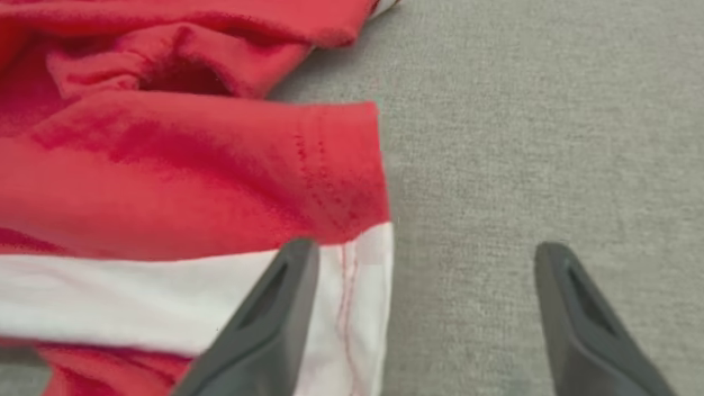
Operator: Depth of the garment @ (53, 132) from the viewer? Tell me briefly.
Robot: 16.2 centimeters.
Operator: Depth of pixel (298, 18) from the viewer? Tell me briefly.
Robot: 20.2 centimeters.
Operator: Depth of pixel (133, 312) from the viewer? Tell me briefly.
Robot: 13.7 centimeters.
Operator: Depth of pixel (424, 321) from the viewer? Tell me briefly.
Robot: 13.2 centimeters.
